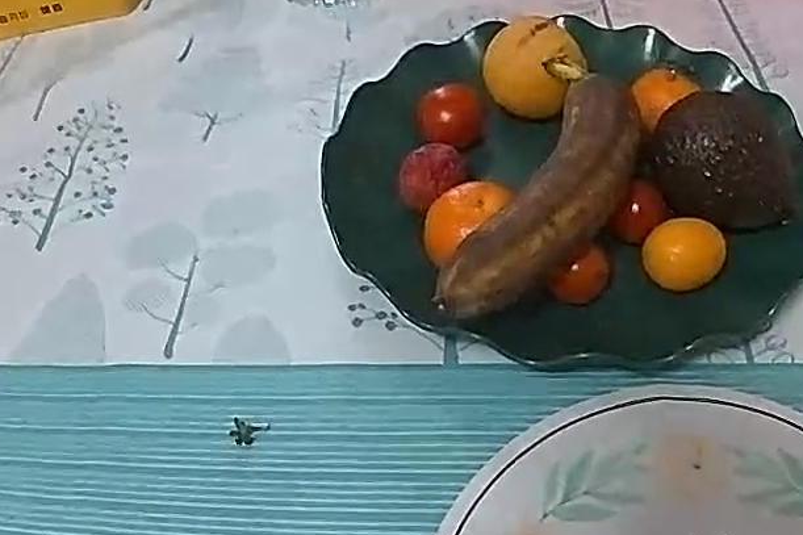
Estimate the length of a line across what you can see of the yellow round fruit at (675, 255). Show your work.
True size ≈ 3.7 cm
Edges: (642, 255), (726, 255)
Size in pixels = 726 - 642 = 84 px
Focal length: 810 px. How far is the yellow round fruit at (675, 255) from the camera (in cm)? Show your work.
Distance = focal length * true size / size in pixels = 810 * 3.7 / 84 = 35.7 cm
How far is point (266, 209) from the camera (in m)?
0.389
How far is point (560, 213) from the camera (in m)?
0.303
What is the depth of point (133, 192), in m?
0.400
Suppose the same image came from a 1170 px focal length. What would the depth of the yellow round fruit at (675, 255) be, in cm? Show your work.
Distance = focal length * true size / size in pixels = 1170 * 3.7 / 84 = 51.5 cm
